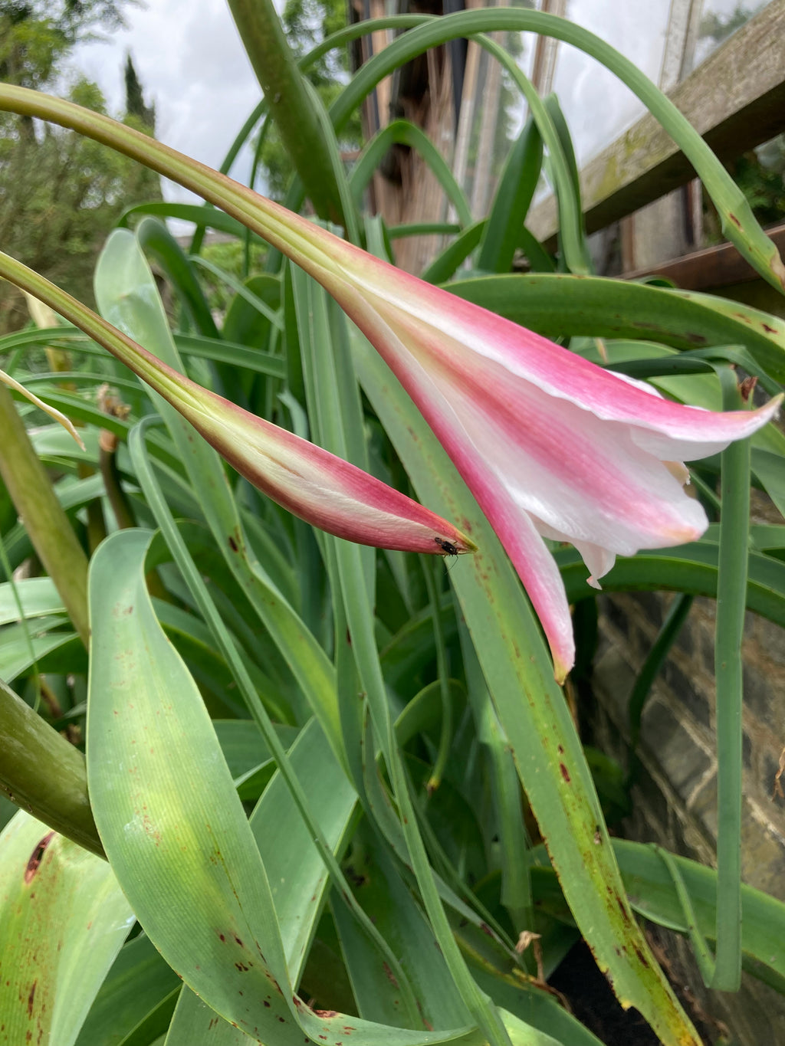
How far away from the viewer does the green leaf seen at [208, 476] sit, in millimeters?
295
Between the green leaf seen at [208, 476] and the flower tube seen at [526, 421], how far is it, in millimeters?
166
What's the camera depth reading for the flower tube seen at [526, 421], in millimeters?
163
